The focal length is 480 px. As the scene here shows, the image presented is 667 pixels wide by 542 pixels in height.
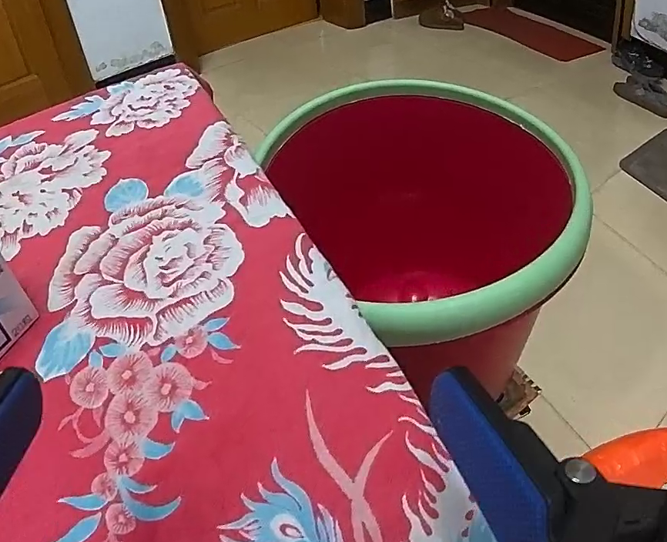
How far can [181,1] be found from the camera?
1.609 metres

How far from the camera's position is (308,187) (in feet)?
1.303

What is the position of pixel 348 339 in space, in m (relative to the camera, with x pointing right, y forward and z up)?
(0.007, 0.201, -0.029)

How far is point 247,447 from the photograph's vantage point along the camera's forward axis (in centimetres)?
16.8

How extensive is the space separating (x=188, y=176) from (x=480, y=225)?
27.6 centimetres

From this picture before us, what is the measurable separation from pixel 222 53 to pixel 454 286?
192.2 cm

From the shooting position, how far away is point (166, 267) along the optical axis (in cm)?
23.9

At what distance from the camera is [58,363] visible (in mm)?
194

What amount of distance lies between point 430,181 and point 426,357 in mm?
228

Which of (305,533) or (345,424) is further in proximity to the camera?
(345,424)

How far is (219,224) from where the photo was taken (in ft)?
0.854

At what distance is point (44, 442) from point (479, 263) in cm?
41.6

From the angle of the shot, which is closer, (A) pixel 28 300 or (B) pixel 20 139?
(A) pixel 28 300

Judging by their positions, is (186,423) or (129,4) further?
(129,4)

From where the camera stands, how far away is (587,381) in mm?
761

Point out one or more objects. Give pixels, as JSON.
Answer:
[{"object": "orange basin", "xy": [657, 460]}]

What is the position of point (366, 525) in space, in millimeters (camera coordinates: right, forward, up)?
(15, 146, -87)

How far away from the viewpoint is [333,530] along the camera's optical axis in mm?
145
